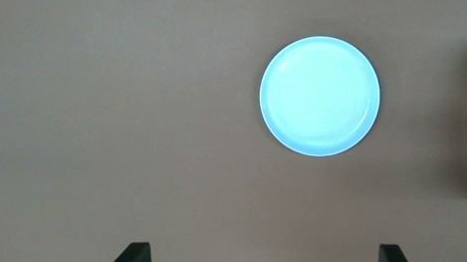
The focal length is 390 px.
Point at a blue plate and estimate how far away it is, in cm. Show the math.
Location: (321, 95)
Edge pixels: (277, 139), (362, 53)
Apparent size = sqrt((362 - 277)^2 + (139 - 53)^2) = 121 px
Actual size: about 18.6 cm
Distance = focal length * actual size / apparent size = 390 * 18.6 / 121 = 60.0 cm
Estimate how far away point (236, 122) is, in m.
0.62
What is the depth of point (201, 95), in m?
0.62
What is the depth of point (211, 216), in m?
0.65
